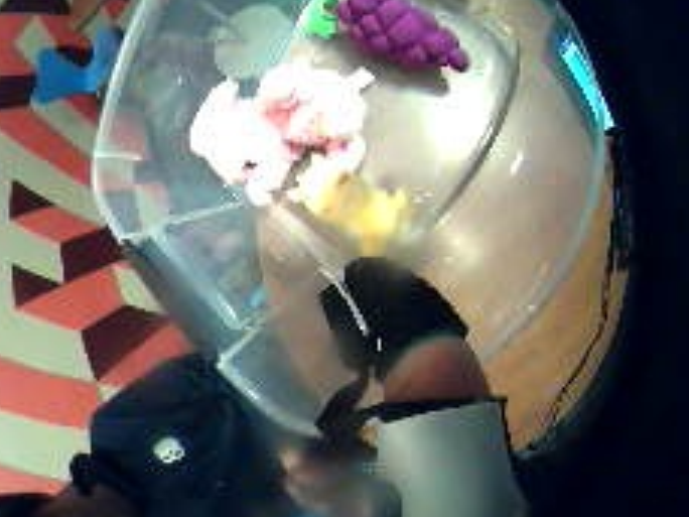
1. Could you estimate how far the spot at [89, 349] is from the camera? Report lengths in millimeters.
541 millimeters
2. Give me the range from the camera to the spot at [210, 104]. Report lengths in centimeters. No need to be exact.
17 centimeters
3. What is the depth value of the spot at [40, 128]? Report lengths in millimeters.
398 millimeters
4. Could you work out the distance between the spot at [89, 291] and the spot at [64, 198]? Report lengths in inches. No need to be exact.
22 inches
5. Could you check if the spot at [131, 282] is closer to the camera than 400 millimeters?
nope
